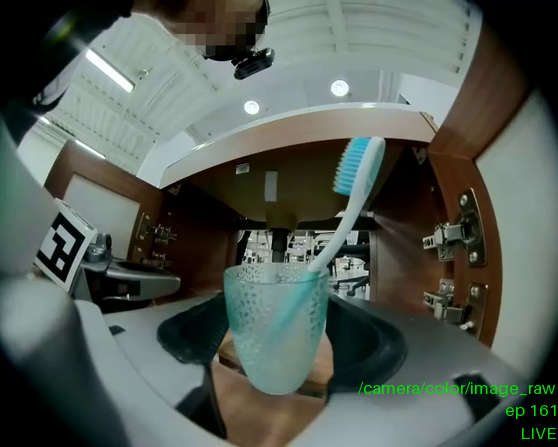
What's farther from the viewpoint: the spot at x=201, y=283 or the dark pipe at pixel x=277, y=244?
the spot at x=201, y=283
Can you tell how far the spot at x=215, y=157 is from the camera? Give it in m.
about 0.193 meters
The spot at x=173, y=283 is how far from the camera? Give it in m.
about 0.145 meters
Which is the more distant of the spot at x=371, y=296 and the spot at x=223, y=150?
the spot at x=371, y=296
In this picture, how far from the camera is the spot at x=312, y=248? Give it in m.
about 1.554 meters
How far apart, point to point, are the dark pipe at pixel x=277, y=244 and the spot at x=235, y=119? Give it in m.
about 6.294 meters
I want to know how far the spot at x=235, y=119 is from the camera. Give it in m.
about 4.312 meters
